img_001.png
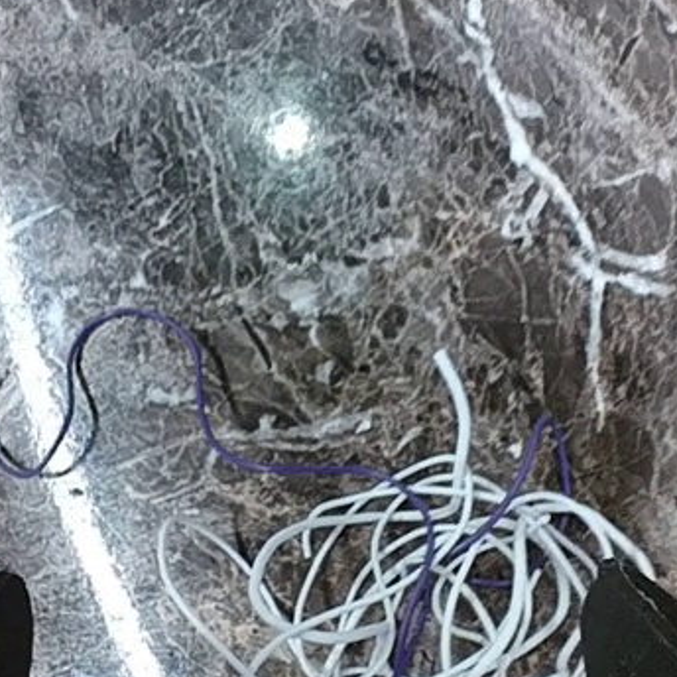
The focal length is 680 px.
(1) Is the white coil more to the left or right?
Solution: right
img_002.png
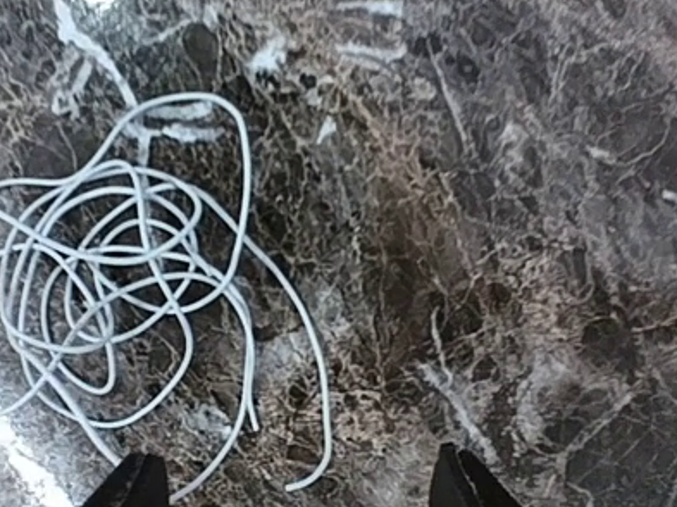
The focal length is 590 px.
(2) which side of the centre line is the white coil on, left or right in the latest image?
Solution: left
